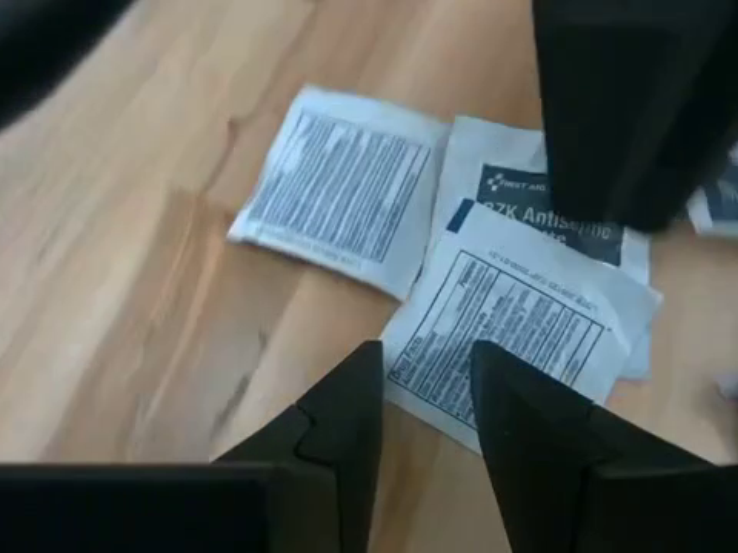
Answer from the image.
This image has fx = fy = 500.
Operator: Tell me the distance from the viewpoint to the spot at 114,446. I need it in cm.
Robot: 10.0
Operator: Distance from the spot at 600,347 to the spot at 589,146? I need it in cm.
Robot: 4.2
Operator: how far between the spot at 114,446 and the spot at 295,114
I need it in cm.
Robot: 8.5
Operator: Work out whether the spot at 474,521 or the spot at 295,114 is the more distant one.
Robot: spot at 295,114
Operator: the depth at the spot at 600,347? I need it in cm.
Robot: 10.3
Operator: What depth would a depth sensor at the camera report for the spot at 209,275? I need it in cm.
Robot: 11.2
